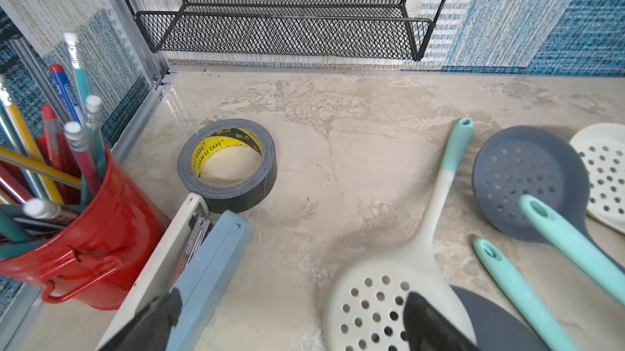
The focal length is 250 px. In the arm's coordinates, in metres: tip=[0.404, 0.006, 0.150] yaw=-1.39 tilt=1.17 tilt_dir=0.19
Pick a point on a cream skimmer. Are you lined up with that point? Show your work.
Cream skimmer: pixel (373, 316)
Where the gripper would land if it went straight down: (294, 346)
Offset right in the image ≈ 0.056 m
Offset up in the image ≈ 0.012 m
Image right, in the arm's axes = (cos(yaw), sin(yaw)) = (cos(-1.39), sin(-1.39)) = (0.180, -0.984)
Image up, in the arm's axes = (-sin(yaw), cos(yaw)) = (0.984, 0.180)
Move = offset right × image right + offset up × image up = 0.056 × (0.180, -0.984) + 0.012 × (0.984, 0.180) = (0.022, -0.053) m
New position = tip + move = (0.404, 0.006) + (0.022, -0.053) = (0.426, -0.047) m
Length of the move = √(0.022² + (-0.053)²) = 0.057 m
Lined up (within 0.02 m)? 0.057 ≥ 0.02, so no
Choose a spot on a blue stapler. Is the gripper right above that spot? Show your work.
Blue stapler: pixel (195, 253)
Where the gripper would land if it went straight down: (294, 346)
Offset right in the image ≈ -0.081 m
Offset up in the image ≈ 0.057 m
Image right, in the arm's axes = (cos(yaw), sin(yaw)) = (cos(-1.39), sin(-1.39)) = (0.180, -0.984)
Image up, in the arm's axes = (-sin(yaw), cos(yaw)) = (0.984, 0.180)
Move = offset right × image right + offset up × image up = -0.081 × (0.180, -0.984) + 0.057 × (0.984, 0.180) = (0.042, 0.090) m
New position = tip + move = (0.404, 0.006) + (0.042, 0.090) = (0.446, 0.096) m
Length of the move = √(0.042² + 0.090²) = 0.099 m
Lined up (within 0.02 m)? 0.099 ≥ 0.02, so no
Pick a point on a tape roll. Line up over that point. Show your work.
Tape roll: pixel (228, 168)
Where the gripper would land if it went straight down: (294, 346)
Offset right in the image ≈ -0.074 m
Offset up in the image ≈ 0.160 m
Image right, in the arm's axes = (cos(yaw), sin(yaw)) = (cos(-1.39), sin(-1.39)) = (0.180, -0.984)
Image up, in the arm's axes = (-sin(yaw), cos(yaw)) = (0.984, 0.180)
Move = offset right × image right + offset up × image up = -0.074 × (0.180, -0.984) + 0.160 × (0.984, 0.180) = (0.144, 0.102) m
New position = tip + move = (0.404, 0.006) + (0.144, 0.102) = (0.548, 0.108) m
Length of the move = √(0.144² + 0.102²) = 0.176 m
Lined up before the move (within 0.02 m)? 0.176 ≥ 0.02, so no
